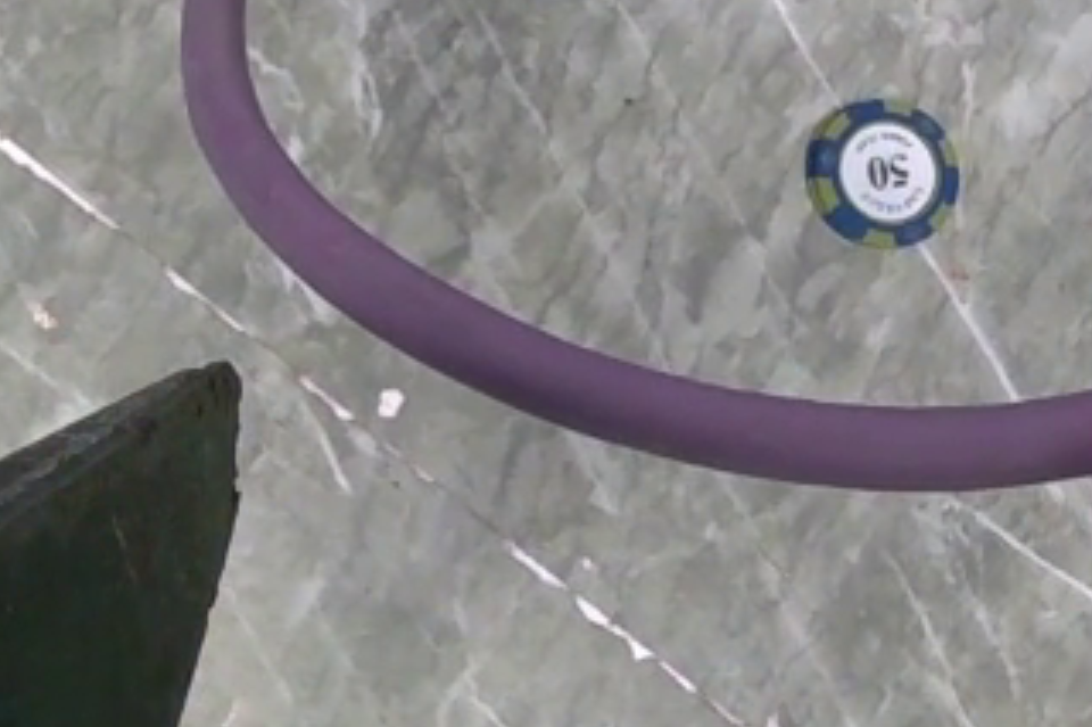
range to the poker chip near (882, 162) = 38.9 cm.
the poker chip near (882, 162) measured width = 4.2 cm.
